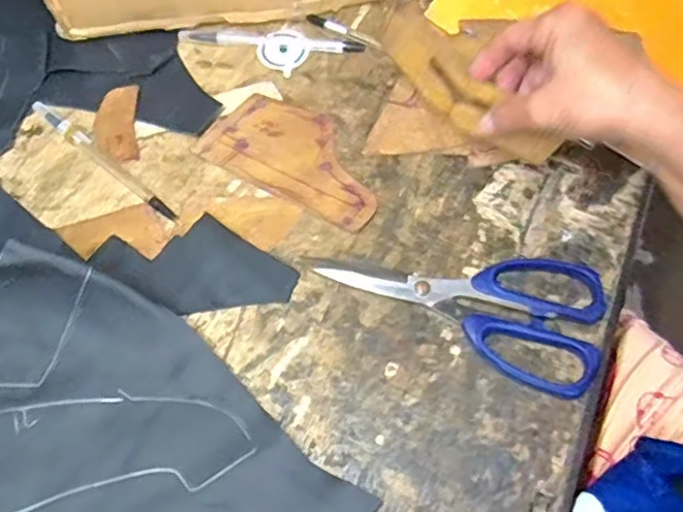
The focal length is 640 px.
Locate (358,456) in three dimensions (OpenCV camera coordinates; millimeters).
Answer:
(9, 116, 368)

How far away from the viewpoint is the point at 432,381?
0.386 m

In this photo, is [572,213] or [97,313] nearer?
[97,313]

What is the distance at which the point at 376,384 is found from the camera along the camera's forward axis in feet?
1.269

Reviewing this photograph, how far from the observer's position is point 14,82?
0.490m

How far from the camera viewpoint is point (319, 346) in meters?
0.397

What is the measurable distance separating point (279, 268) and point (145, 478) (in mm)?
150

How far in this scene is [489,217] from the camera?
0.436 meters

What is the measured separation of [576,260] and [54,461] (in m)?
0.343

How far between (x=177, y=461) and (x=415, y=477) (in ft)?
0.449

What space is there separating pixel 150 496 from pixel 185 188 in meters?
0.205

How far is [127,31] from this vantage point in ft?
1.645

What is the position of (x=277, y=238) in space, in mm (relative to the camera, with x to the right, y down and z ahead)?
(-43, -12, 431)

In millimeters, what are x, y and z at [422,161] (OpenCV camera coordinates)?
(57, -67, 455)

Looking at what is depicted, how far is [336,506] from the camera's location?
0.351 meters

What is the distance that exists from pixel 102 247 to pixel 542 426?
0.302 meters

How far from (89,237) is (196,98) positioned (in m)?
0.133

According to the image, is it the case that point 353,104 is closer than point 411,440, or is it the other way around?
point 411,440

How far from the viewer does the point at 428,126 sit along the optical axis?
1.504 feet

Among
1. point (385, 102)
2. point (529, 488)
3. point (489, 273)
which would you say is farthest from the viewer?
point (385, 102)

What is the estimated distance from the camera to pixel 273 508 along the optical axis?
35.3cm

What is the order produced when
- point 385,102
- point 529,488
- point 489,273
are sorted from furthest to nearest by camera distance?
point 385,102
point 489,273
point 529,488

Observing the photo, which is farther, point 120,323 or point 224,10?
point 224,10
